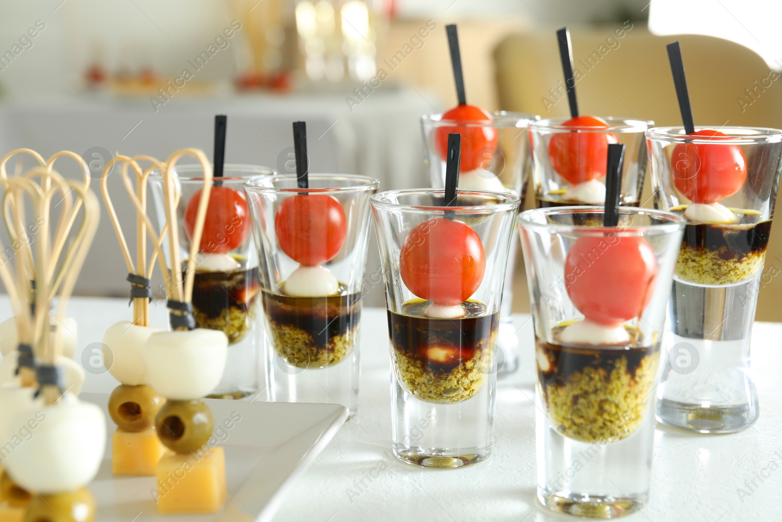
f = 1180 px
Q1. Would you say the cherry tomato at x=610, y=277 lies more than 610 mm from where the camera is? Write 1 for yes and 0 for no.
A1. 0

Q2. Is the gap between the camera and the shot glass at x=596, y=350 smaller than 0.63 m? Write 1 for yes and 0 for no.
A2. 1

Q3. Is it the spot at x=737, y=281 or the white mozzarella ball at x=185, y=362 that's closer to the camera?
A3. The white mozzarella ball at x=185, y=362.

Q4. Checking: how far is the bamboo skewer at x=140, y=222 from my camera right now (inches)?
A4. 14.1 in.

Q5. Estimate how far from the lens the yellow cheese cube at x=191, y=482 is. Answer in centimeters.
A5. 32.5 cm.

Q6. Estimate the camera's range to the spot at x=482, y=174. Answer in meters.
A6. 0.449 m.

